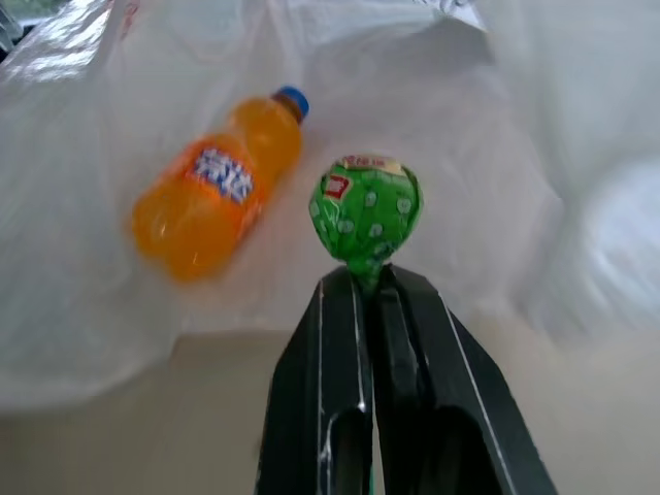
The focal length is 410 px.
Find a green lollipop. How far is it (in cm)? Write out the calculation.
Pixel: (366, 209)
Opposite edges: (332, 255), (396, 160)
Apparent size = √((396 − 332)² + (255 − 160)²) = 115 px
Real size ≈ 2.5 cm
Distance = focal length × real size / apparent size = 410 × 2.5 / 115 = 8.9 cm
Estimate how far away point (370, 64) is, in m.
0.30
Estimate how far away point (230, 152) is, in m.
0.23
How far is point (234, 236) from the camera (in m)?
0.22
